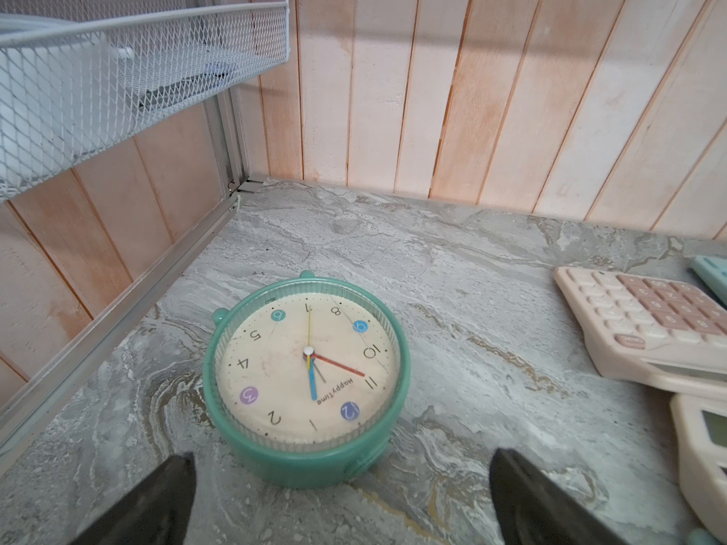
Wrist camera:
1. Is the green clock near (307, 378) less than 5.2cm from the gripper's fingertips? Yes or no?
no
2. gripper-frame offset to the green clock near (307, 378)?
left 1.9cm; down 3.2cm; forward 7.0cm
